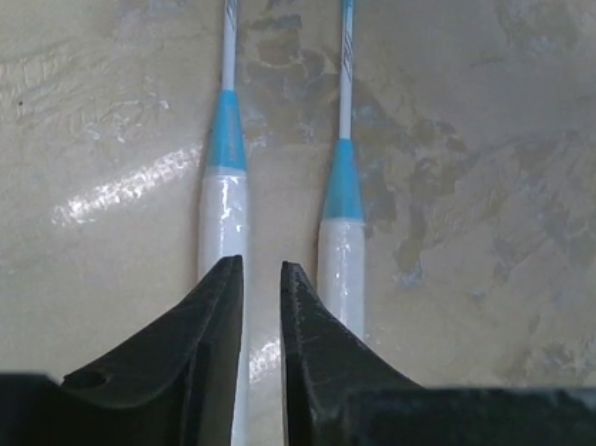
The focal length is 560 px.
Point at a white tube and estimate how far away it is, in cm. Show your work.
Position in the image: (341, 245)
Edges: (318, 279), (364, 279)
Size in the image = 364 - 318 = 46 px
Physical size ~ 2.5 cm
Depth = focal length * physical size / size in the image = 560 * 2.5 / 46 = 30.4 cm
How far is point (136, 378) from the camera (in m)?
0.073
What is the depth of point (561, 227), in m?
0.381
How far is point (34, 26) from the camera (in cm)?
28.1
